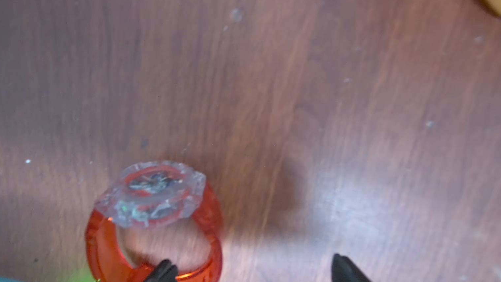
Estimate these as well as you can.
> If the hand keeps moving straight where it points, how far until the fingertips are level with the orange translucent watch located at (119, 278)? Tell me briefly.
That'd be 1.1 cm.
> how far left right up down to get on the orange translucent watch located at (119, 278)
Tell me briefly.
The move is 7.3 cm left and 2.8 cm down.
